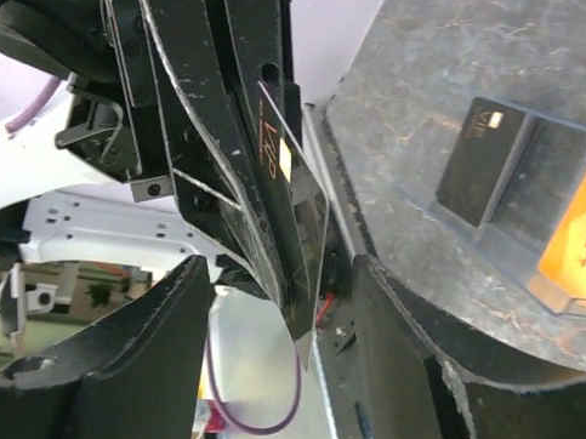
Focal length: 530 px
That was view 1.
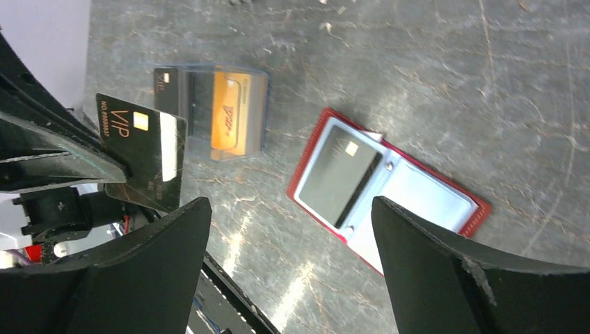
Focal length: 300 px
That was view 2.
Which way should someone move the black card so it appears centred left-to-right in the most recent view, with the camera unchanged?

right

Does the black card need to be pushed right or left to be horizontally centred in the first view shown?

left

